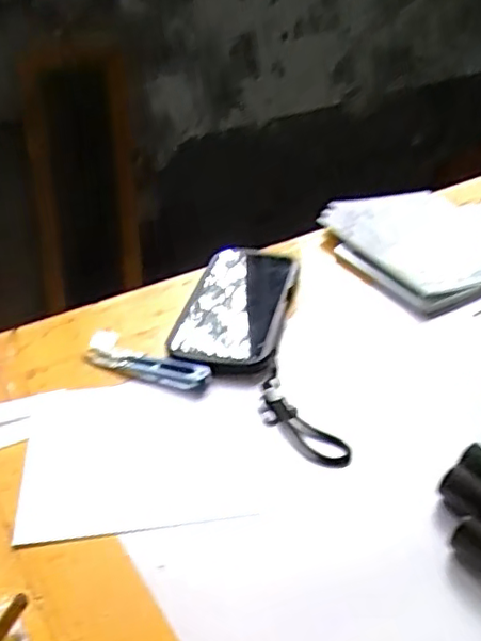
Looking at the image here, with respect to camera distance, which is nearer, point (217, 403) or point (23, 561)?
point (23, 561)

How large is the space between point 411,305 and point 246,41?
1.157m

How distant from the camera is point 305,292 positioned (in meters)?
0.555

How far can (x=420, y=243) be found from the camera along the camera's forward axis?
0.599 metres

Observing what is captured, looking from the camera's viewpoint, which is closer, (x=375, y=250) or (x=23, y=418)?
(x=23, y=418)

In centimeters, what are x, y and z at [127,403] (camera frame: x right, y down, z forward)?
(-7.9, 5.8, 45.1)

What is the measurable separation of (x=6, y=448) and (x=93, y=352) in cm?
10.3

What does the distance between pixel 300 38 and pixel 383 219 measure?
112.8cm

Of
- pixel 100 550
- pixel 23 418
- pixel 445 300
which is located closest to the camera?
pixel 100 550

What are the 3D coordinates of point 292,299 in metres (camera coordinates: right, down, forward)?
(0.045, -0.018, 0.549)

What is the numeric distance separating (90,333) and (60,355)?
0.111ft

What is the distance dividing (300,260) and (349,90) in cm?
133.4

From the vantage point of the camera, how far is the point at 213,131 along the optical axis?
65.01 inches

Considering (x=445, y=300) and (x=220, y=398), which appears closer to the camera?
(x=220, y=398)

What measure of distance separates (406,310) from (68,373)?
284 mm

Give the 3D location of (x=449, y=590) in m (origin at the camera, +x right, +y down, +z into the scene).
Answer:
(0.108, 0.139, 0.333)

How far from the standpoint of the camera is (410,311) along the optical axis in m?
0.550

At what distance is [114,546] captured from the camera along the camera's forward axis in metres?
0.356

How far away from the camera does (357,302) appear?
557 mm

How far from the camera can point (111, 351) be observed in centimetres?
49.1

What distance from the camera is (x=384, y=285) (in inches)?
22.24

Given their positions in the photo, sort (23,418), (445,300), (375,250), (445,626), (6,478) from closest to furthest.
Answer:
(445,626), (6,478), (23,418), (445,300), (375,250)

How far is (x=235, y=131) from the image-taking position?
1698mm
